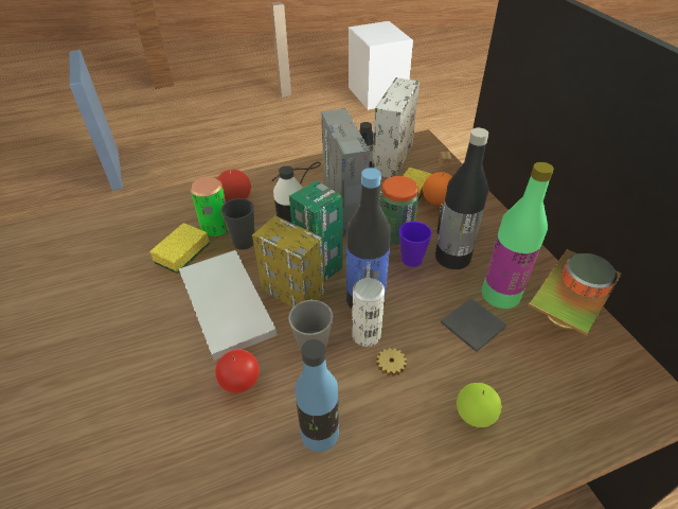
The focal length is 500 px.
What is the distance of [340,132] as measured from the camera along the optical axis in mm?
1014

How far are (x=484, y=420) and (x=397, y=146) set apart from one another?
679 mm

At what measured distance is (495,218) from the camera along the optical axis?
3.774 ft

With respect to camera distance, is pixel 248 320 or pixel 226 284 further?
pixel 226 284

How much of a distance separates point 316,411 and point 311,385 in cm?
4.9

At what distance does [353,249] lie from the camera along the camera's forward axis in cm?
84.8

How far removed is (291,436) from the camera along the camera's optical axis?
2.570 ft

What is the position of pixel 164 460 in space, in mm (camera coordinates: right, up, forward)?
(-266, -314, 758)

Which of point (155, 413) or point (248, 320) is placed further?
point (248, 320)

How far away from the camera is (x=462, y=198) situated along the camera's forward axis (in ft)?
2.986

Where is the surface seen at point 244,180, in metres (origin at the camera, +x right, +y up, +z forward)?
(-0.221, 0.172, 1.158)

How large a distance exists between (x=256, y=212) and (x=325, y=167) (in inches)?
7.69

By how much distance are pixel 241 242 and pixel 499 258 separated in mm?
529

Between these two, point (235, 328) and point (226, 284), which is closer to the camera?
point (235, 328)

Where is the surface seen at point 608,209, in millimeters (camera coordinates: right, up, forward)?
(595, 99, 1096)

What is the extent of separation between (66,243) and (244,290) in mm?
451

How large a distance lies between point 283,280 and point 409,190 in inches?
12.52

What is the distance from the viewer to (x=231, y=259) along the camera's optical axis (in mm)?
1034

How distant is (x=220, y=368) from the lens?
80.4cm

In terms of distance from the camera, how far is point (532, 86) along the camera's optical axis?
1.220m

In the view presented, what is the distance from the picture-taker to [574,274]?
0.872 m
